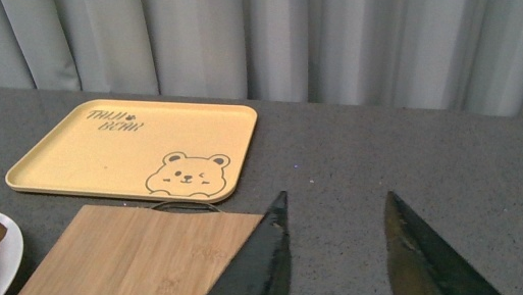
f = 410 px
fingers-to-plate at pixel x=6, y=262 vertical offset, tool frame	Down 25.7 cm.
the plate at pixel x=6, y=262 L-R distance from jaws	Left 29.1 cm.
